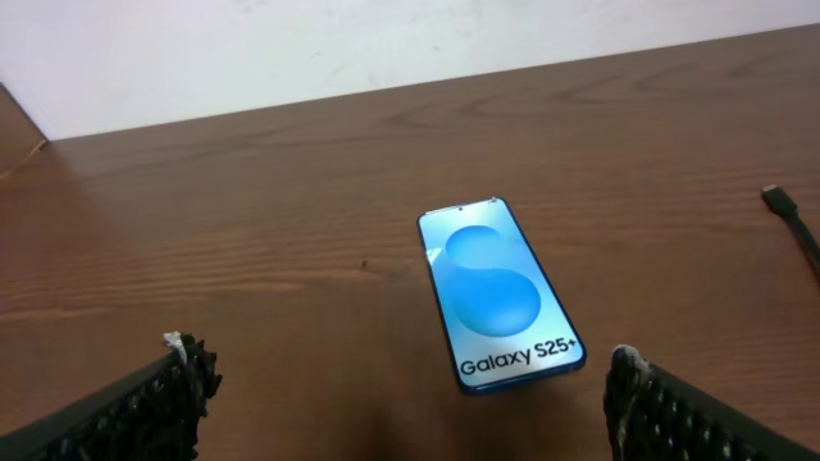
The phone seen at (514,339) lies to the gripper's right.
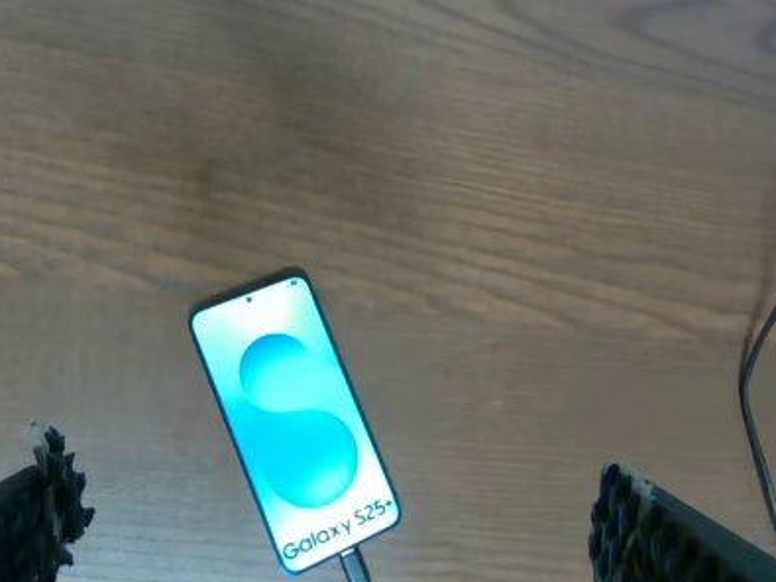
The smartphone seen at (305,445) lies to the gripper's left.
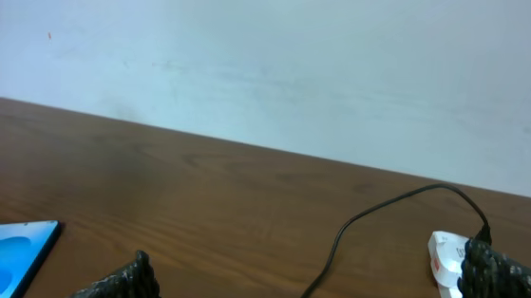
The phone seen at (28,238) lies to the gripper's left.
